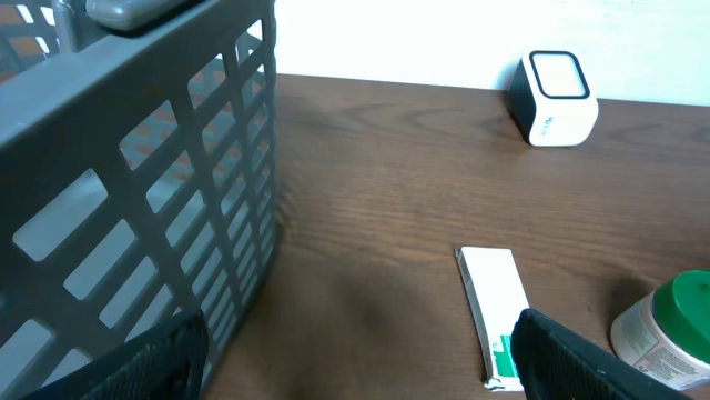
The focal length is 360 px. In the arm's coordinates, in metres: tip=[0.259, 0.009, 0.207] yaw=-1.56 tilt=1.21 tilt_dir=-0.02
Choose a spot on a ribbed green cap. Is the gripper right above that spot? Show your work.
Ribbed green cap: at (681, 298)
Where the gripper would land: below the image
Offset right in the image ≈ 0.242 m
Offset up in the image ≈ 0.084 m
Image right, in the arm's axes = (cos(yaw), sin(yaw)) = (cos(-1.56), sin(-1.56)) = (0.011, -1.000)
Image up, in the arm's axes = (-sin(yaw), cos(yaw)) = (1.000, 0.011)
Move = offset right × image right + offset up × image up = 0.242 × (0.011, -1.000) + 0.084 × (1.000, 0.011) = (0.087, -0.241) m
Target = tip + move = (0.259, 0.009) + (0.087, -0.241) = (0.346, -0.232) m
Distance to move = √(0.087² + (-0.241)²) = 0.256 m
Lined up (within 0.02 m)? 0.256 ≥ 0.02, so no
